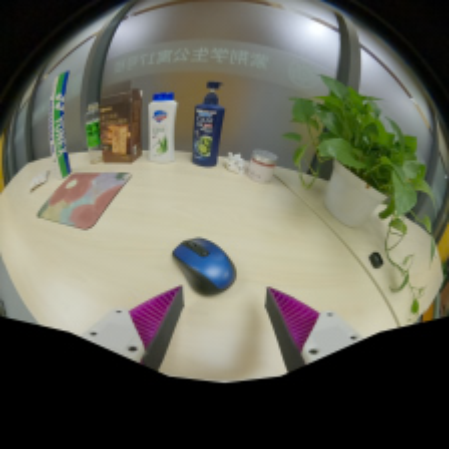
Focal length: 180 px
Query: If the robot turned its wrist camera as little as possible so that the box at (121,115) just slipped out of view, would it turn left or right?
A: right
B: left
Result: A
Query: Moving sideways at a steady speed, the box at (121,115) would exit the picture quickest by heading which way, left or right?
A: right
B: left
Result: B
